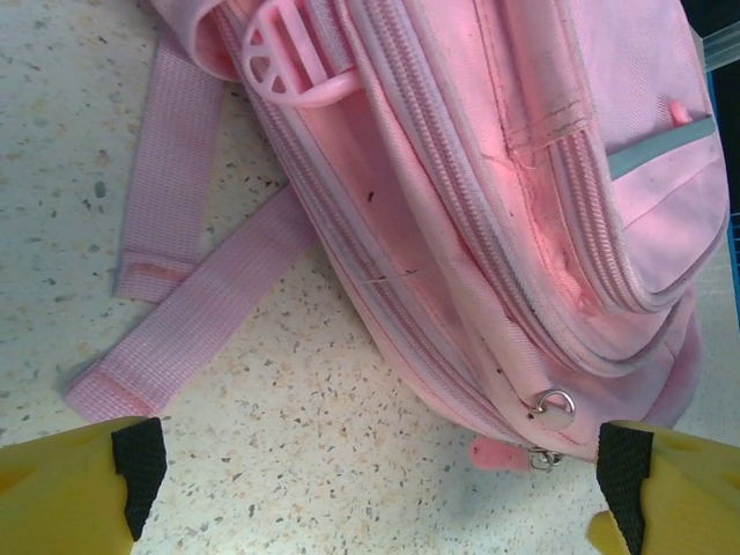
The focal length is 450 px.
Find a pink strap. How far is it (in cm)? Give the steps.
Position in the image: (183, 334)
Edge pixels: (175, 290), (224, 343)
Apparent size = sqrt((224 - 175)^2 + (343 - 290)^2) = 72 px
Actual size: about 2.6 cm
Distance = focal length * actual size / apparent size = 450 * 2.6 / 72 = 16.2 cm
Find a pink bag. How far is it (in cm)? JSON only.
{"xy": [504, 164], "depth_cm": 14.0}
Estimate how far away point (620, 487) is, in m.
0.09
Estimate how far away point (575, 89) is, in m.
0.13
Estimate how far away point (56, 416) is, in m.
0.13
